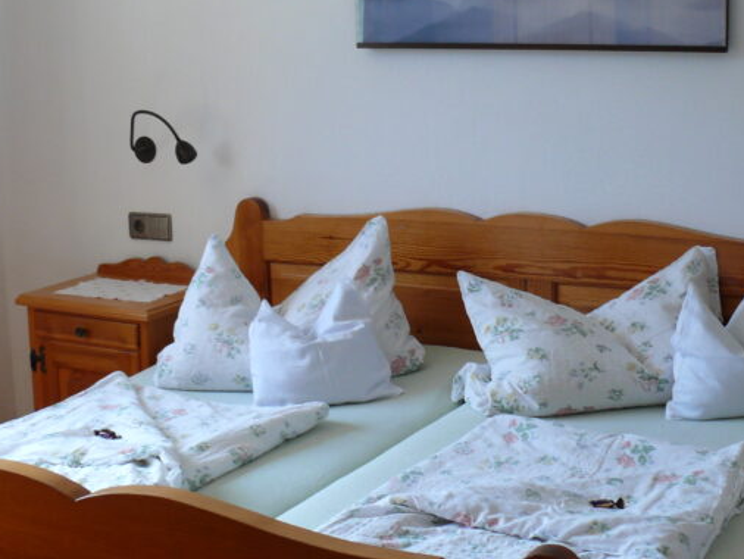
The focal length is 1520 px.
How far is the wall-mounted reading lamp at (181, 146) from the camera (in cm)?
453.0
